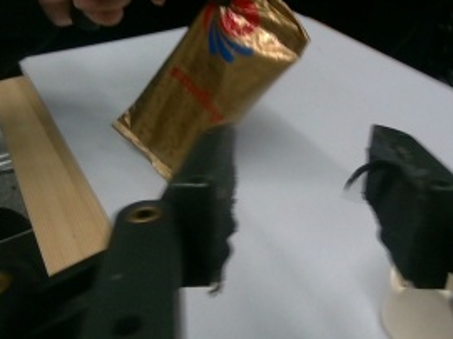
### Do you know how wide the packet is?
approx. 8.6 centimetres

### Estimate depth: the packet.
approx. 28.6 centimetres

